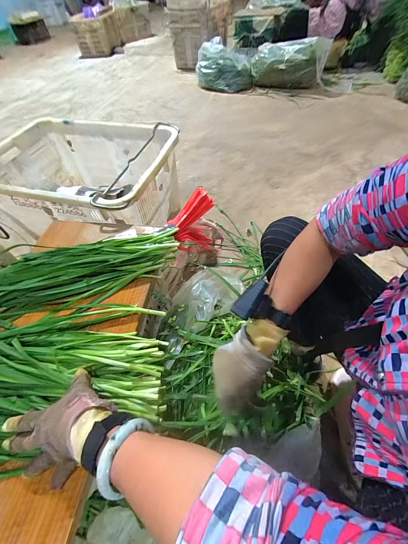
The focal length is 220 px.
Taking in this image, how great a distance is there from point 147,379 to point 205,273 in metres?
0.29

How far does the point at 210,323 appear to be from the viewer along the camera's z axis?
1.640 ft

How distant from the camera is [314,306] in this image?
0.40 metres

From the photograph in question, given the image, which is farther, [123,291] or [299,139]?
[299,139]

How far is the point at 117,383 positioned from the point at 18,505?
0.19 m

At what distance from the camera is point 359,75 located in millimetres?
1781

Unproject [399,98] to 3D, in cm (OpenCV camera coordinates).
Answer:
(134.2, -118.9, 150.4)

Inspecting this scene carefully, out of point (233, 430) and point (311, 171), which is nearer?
point (233, 430)

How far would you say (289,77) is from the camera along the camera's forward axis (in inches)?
64.38

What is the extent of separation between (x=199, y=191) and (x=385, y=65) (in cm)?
230.9

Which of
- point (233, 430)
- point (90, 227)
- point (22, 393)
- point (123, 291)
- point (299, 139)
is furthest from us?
point (299, 139)

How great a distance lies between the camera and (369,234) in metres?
0.26

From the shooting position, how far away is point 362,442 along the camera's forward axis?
1.083 ft

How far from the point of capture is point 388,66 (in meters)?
1.67

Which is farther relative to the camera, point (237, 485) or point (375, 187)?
point (375, 187)

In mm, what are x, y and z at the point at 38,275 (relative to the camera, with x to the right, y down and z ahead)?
(-370, 9, 490)

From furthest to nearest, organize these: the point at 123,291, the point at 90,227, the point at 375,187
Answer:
the point at 90,227
the point at 123,291
the point at 375,187

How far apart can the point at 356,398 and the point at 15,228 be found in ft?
4.28

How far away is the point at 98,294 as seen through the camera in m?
0.49

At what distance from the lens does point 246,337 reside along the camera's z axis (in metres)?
0.34

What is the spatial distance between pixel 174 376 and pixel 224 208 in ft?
2.76

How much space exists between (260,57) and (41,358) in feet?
7.67

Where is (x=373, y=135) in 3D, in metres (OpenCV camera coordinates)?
(1.017, -0.823, 1.317)
